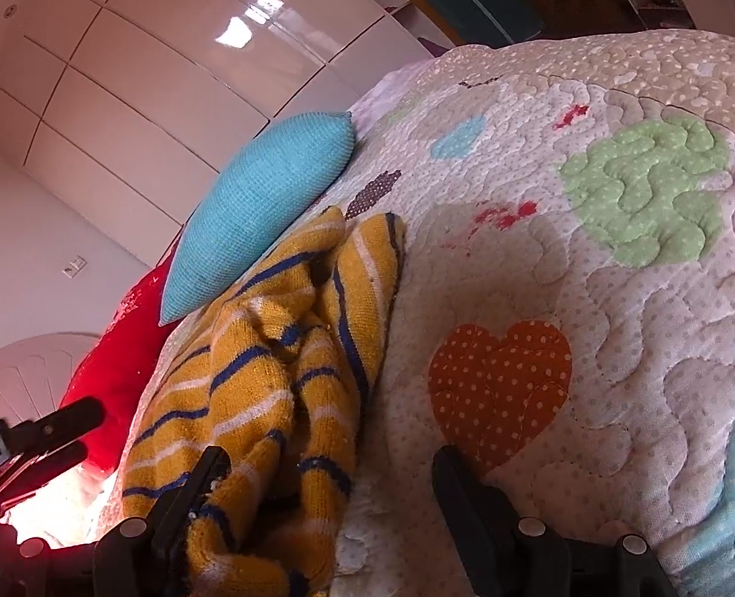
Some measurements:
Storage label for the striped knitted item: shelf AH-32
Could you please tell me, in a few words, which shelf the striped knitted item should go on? Shelf AH-32
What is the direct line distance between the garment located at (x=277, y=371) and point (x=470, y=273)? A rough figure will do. 4 in.
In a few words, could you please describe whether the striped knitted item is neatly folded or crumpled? Crumpled and bunched up
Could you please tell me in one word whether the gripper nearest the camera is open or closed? Open
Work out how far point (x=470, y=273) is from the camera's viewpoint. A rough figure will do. 6 in.
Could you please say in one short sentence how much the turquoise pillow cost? I'm sorry, but the photo can't show what the pillow cost.
